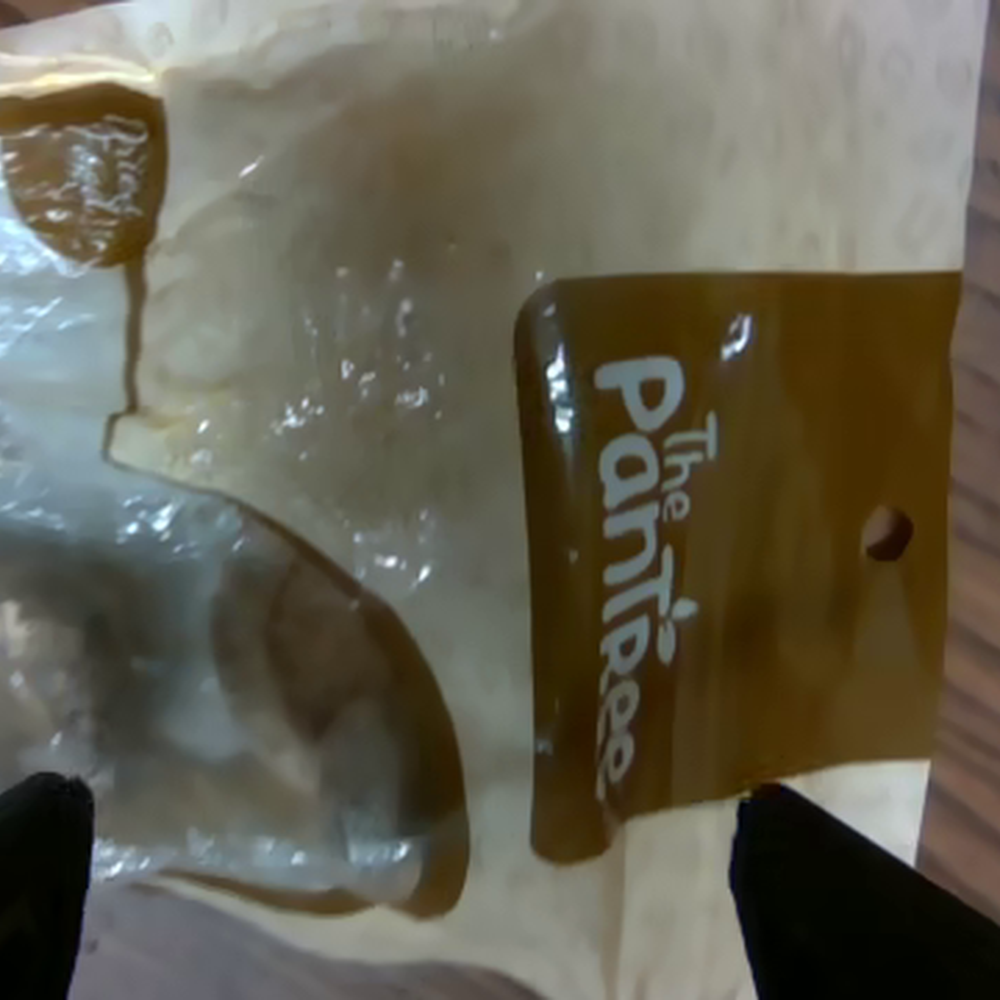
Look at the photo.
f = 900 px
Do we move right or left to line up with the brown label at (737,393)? Right
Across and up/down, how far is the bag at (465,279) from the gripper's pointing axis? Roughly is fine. Right 0.01 meters, then up 0.05 meters
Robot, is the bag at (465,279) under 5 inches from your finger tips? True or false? True
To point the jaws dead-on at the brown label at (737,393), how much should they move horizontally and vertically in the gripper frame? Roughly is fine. Right 0.04 meters, then up 0.04 meters
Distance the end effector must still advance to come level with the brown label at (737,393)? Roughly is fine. Roughly 0.03 meters
